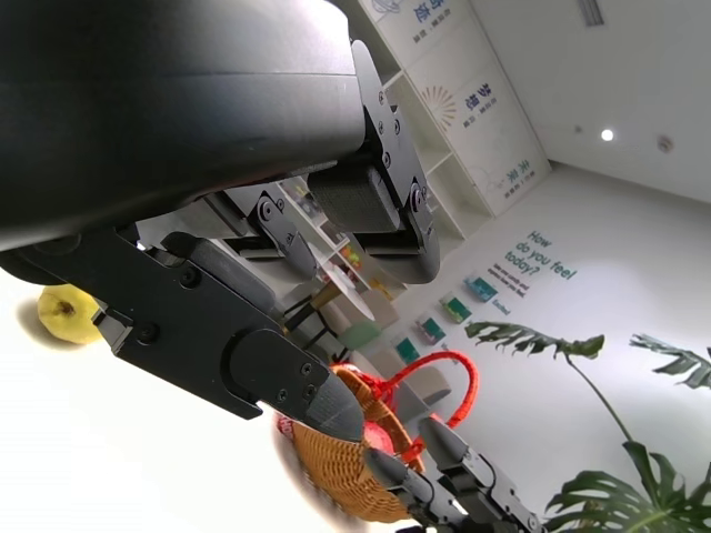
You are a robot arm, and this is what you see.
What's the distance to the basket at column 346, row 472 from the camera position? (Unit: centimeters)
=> 43.9 cm
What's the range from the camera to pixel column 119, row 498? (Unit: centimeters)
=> 27.5 cm
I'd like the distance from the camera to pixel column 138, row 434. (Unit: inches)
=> 12.7 in
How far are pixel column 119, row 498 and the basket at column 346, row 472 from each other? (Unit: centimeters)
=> 22.3 cm
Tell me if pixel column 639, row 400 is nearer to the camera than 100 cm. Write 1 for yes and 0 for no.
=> 0
